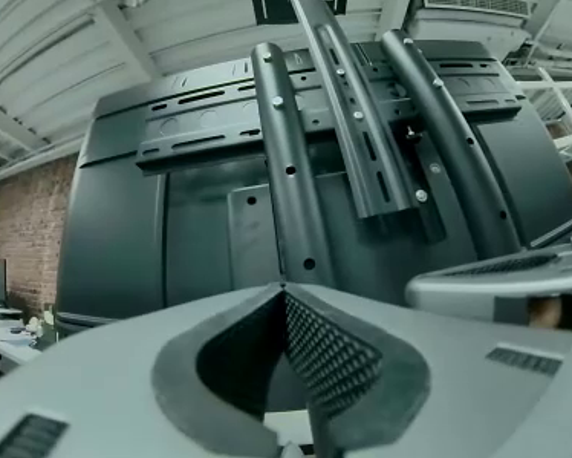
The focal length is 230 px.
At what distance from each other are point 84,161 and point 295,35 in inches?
69.34

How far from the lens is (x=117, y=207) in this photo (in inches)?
14.09

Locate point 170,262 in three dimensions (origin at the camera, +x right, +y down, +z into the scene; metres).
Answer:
(-0.169, 0.056, 0.329)

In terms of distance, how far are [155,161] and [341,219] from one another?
10.56 inches

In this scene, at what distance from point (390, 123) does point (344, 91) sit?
7.0 centimetres

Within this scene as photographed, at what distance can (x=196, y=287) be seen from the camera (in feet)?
1.034

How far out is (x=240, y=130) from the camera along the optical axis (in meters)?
0.291

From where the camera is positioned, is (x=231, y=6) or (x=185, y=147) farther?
(x=231, y=6)

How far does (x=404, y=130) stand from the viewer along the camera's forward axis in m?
0.257

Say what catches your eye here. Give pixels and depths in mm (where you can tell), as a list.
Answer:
- big dark screen [170, 206]: 347 mm
- red brick wall [17, 235]

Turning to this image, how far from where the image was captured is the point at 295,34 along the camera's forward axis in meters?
1.367

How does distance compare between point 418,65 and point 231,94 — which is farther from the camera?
point 231,94

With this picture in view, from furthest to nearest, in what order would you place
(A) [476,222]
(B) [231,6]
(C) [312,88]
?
1. (B) [231,6]
2. (C) [312,88]
3. (A) [476,222]

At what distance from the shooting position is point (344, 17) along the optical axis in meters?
1.233

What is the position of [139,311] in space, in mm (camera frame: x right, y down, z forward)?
(-214, 134, 317)

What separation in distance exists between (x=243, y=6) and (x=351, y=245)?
1750 millimetres

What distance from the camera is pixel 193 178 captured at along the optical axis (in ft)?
1.158

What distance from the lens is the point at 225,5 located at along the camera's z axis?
3.443ft
